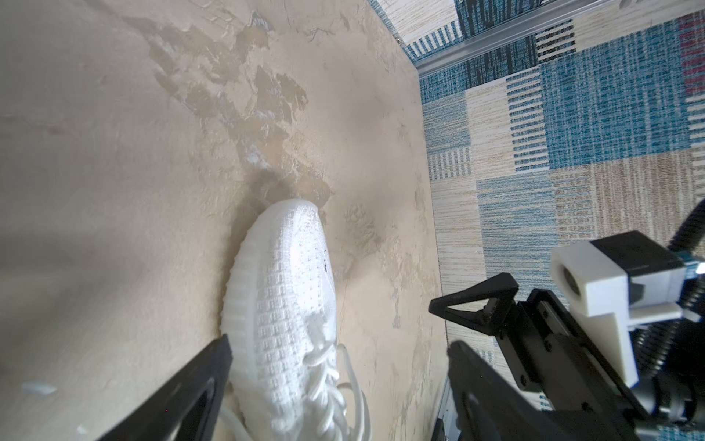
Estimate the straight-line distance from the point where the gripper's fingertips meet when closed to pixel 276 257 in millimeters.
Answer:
65

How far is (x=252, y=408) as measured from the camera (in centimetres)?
13.2

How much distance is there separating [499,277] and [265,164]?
0.772 feet

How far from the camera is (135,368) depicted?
0.111m

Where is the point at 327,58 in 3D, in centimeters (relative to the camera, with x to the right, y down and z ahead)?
(-1.1, -15.6, 26.7)

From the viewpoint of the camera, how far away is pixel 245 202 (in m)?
0.166

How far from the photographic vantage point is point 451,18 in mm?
513

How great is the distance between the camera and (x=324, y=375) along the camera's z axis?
139mm

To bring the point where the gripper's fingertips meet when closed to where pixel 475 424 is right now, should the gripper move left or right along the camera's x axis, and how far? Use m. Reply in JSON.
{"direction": "right", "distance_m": 0.045}

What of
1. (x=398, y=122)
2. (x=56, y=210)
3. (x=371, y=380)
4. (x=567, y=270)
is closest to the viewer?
(x=56, y=210)

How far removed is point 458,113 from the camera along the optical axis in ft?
2.084

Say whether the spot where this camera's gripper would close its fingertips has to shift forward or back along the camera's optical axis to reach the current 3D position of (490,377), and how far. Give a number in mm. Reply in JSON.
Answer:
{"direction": "back", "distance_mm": 23}

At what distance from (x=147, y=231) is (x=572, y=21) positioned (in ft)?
2.586

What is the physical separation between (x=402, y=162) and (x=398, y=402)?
35.6 cm

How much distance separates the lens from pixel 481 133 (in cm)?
61.1

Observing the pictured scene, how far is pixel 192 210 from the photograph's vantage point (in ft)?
0.449

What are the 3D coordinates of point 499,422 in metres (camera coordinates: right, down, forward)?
(0.043, 0.053, 0.066)

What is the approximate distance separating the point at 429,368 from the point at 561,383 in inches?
13.90

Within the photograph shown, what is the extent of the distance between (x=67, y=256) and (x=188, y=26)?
0.423 feet

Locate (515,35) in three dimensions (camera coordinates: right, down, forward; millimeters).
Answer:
(400, -372, 552)

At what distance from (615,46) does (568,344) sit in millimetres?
616

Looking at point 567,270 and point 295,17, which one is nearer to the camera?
point 567,270

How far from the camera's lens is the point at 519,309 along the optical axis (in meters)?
0.233

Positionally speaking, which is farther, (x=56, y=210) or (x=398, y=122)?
(x=398, y=122)

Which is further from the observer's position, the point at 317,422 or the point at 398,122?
the point at 398,122

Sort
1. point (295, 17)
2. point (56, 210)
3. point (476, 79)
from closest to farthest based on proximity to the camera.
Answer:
point (56, 210)
point (295, 17)
point (476, 79)

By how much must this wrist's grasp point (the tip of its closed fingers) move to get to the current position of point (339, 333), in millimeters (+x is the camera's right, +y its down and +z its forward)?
(2, 61, 150)
